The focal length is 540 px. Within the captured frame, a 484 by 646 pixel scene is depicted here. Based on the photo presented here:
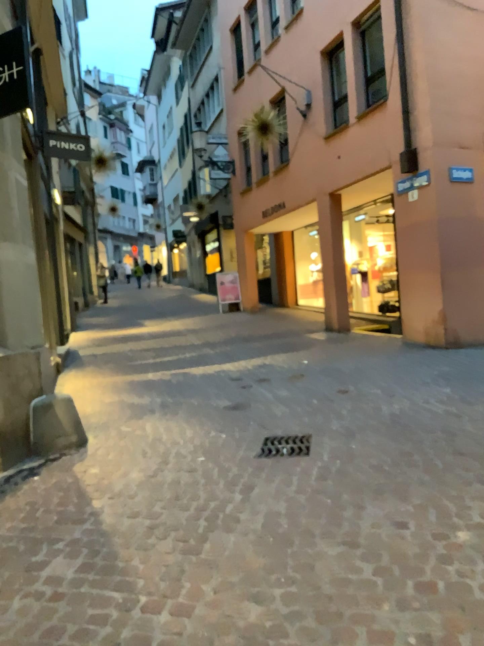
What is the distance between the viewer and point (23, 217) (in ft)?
14.3

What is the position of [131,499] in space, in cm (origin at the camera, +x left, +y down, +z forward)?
(63, 106, 313)

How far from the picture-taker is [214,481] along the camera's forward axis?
3.31 metres

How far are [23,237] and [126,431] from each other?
5.82 ft

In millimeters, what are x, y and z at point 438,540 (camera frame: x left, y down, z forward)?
(-879, 995, 2406)

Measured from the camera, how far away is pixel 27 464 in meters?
3.76

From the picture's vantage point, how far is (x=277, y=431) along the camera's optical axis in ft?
14.0

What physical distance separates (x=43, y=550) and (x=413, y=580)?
1.72 meters

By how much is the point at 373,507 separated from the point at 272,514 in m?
0.52

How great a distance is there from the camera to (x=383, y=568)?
2.23 m

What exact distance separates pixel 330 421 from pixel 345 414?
9.1 inches

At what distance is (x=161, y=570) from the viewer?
2.38m

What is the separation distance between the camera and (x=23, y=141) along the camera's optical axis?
4324mm

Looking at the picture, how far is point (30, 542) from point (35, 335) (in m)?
2.01

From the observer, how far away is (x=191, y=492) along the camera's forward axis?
3.18 m

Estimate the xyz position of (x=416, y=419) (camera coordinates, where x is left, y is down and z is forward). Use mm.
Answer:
(-1369, 805, 4234)

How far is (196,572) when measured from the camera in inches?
92.2
